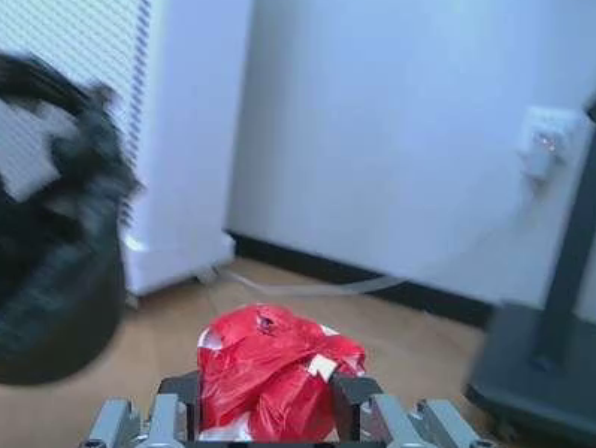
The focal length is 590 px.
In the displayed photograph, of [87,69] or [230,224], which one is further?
[230,224]

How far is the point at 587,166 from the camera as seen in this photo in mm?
826

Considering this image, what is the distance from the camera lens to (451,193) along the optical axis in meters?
1.204

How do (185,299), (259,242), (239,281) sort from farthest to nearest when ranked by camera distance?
(259,242), (239,281), (185,299)

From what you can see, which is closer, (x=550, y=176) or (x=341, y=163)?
(x=550, y=176)

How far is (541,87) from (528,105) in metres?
0.037

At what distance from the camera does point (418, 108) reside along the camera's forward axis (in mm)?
1213

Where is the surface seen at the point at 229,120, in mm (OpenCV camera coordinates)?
(-130, -193, 1096)

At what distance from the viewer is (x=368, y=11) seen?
1232 millimetres

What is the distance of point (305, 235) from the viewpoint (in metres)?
1.363

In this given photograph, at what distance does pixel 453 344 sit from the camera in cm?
110.7

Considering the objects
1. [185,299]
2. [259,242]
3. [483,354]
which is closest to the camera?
[483,354]

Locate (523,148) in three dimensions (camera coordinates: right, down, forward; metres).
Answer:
(0.414, -0.138, 1.133)

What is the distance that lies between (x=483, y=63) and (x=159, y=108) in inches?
24.74

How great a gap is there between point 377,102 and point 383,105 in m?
0.014

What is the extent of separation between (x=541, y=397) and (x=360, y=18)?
0.827 meters

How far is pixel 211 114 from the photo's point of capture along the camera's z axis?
1.032 m

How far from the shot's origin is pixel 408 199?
1.247 metres

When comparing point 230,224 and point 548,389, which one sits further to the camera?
point 230,224

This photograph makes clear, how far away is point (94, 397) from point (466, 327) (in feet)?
2.525

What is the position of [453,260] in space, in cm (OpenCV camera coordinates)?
(31.3, 7.6, 122.0)

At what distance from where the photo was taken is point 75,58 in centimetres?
90.9

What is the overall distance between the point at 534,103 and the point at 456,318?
43.9 cm
